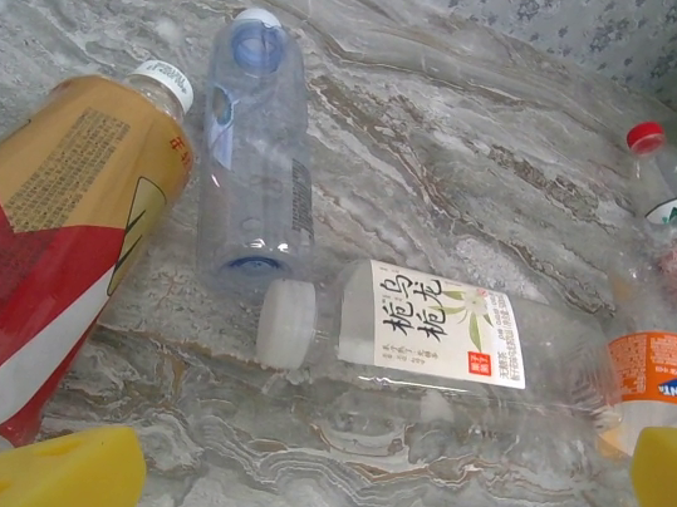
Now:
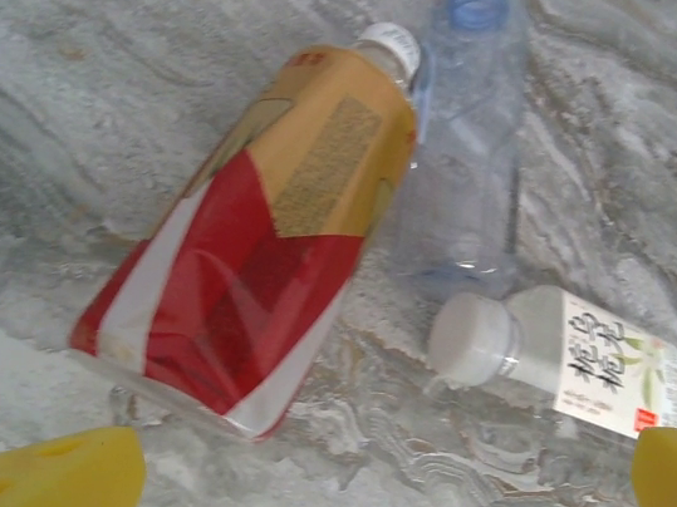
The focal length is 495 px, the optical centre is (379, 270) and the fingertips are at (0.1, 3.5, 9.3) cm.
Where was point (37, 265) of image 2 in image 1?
out of view
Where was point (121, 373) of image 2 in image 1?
out of view
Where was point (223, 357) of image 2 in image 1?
out of view
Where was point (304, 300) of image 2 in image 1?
[48, 287]
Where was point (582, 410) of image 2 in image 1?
[405, 362]
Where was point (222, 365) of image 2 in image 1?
out of view
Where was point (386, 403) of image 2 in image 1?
[219, 409]
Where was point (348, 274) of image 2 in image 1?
[113, 266]
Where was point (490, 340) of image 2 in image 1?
[297, 315]
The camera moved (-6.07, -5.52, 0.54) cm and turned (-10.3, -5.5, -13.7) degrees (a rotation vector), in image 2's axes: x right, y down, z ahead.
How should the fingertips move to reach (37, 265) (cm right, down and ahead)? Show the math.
Match in image 1: out of view, so can't triangulate
Estimated depth ≈ 17.8 cm
Right of the camera ≈ -12.5 cm
Down from the camera ≈ -0.2 cm
From the fingertips = (right, down, depth) - fingertips = (-12.5, -0.2, 17.8) - (0.1, 3.5, 9.3) = (-12.6, -3.7, 8.5) cm
Between the fingers? no
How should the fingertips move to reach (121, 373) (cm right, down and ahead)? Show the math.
Match in image 1: out of view, so can't triangulate
Estimated depth ≈ 13.0 cm
Right of the camera = (x - centre x) · depth / focal length = (121 - 379) · 13.0 / 495 = -6.8 cm
Down from the camera = (y - centre y) · depth / focal length = (373 - 270) · 13.0 / 495 = 2.7 cm
From the fingertips = (right, down, depth) - fingertips = (-6.8, 2.7, 13.0) - (0.1, 3.5, 9.3) = (-6.9, -0.8, 3.7) cm
Between the fingers? no
